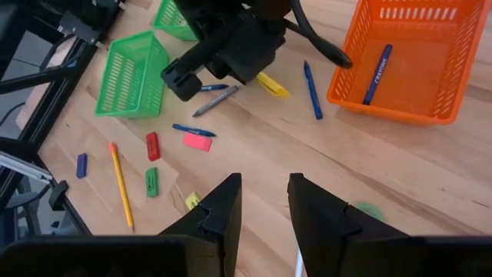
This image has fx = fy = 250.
[request] If a spotlight crossed the photo starting at the left edge, would it light the blue crayon after or before lighting the centre?
[reply] After
[request] In a 180-degree rotated copy of this photo, is the gripper to the right of the blue crayon?
[reply] Yes
